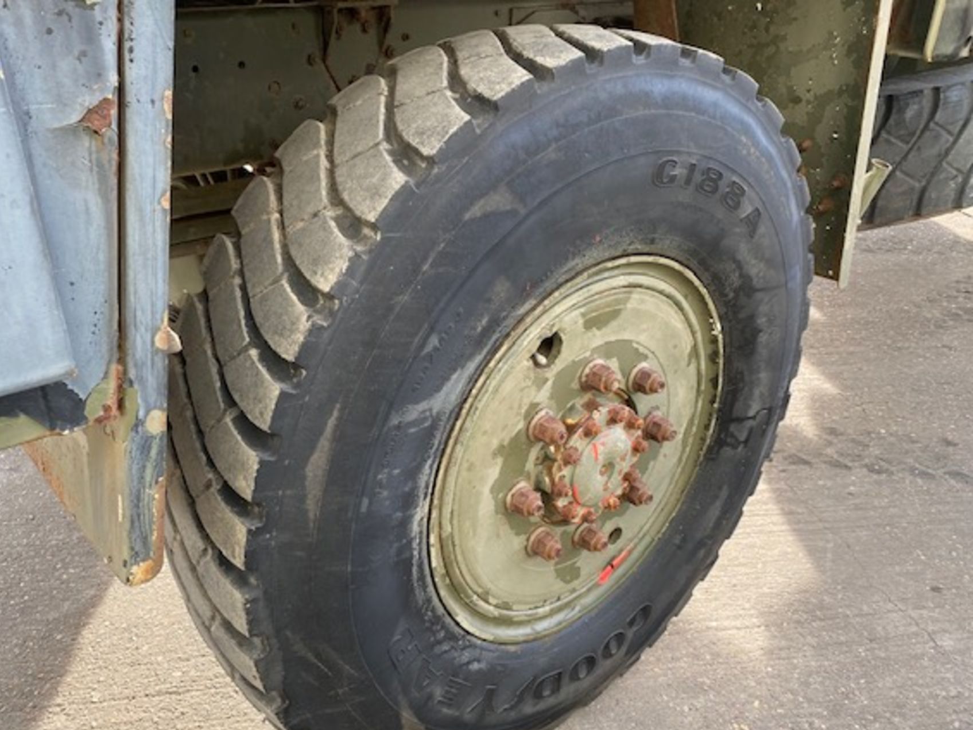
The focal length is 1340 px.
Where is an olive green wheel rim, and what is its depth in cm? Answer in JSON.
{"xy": [582, 464], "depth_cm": 169.5}
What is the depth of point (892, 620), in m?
2.27
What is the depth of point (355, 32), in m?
1.99
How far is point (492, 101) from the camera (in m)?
1.42
